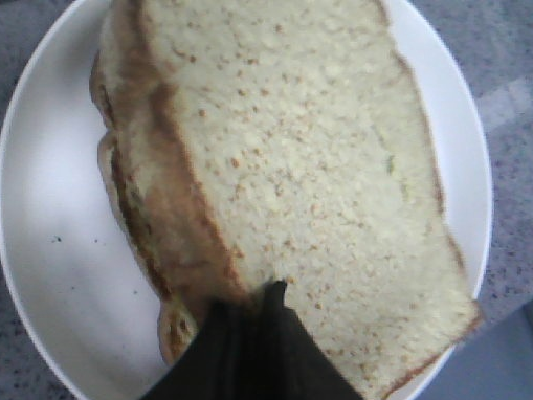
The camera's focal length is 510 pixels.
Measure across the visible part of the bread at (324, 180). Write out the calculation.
Real span ≈ 10.1 cm
Edge pixels: (127, 234), (433, 152)
Span in the image = √((433 − 127)² + (234 − 152)²) = 317 px
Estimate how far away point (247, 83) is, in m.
0.14
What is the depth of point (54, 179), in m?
0.16
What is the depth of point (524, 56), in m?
0.25
